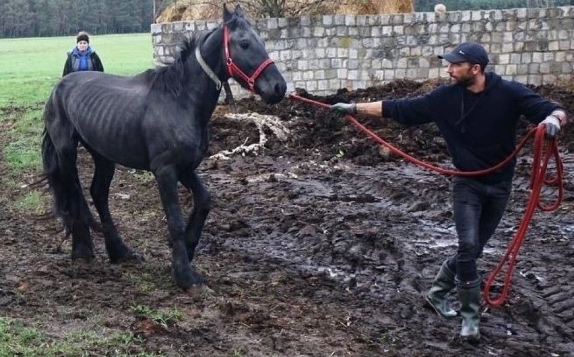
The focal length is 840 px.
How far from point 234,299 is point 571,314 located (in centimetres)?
242

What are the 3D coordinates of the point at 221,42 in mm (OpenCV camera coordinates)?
(-475, -999, 6148)

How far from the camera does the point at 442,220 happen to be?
29.0 ft

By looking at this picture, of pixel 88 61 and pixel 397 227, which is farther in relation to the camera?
pixel 88 61

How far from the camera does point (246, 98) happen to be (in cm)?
1703

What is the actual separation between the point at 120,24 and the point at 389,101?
70100 millimetres

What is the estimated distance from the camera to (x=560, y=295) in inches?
252

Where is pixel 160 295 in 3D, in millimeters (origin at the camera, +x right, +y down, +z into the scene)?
(-935, 863, 6195)

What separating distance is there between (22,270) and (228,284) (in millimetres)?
1732

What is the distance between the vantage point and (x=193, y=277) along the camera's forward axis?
6336 millimetres

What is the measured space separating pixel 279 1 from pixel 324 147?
695cm

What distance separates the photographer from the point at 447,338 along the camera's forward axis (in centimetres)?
564

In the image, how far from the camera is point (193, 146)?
244 inches

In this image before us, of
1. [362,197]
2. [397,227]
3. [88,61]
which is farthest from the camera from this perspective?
[88,61]

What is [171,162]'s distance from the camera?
619cm

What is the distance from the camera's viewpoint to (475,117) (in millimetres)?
5527

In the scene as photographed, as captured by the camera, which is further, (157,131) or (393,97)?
(393,97)

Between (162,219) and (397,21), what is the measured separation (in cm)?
1008

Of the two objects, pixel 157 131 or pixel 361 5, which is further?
pixel 361 5

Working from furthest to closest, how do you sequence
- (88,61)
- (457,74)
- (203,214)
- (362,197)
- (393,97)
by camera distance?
(393,97) → (88,61) → (362,197) → (203,214) → (457,74)

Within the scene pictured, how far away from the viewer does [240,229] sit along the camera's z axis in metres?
8.56

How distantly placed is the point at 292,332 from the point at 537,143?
1987 mm

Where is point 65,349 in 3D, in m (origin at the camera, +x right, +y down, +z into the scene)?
(-1.25, 0.97, 4.77)
